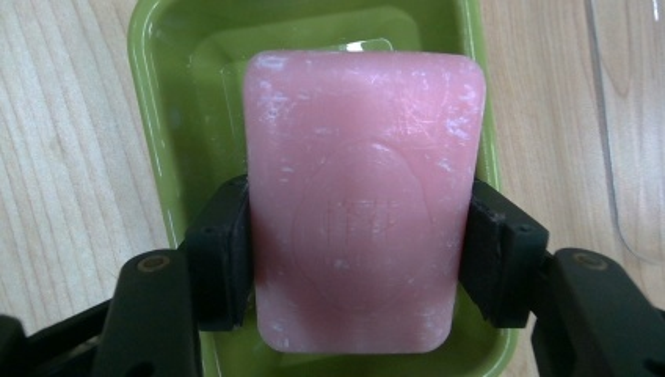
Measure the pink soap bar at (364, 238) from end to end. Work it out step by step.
Actual size ≈ 6.4 cm
Opposite edges: (364, 52), (364, 352)
Size in the image = 352 - 52 = 300 px
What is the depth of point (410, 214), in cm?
6.6
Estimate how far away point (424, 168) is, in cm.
6.3
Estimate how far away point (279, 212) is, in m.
0.067
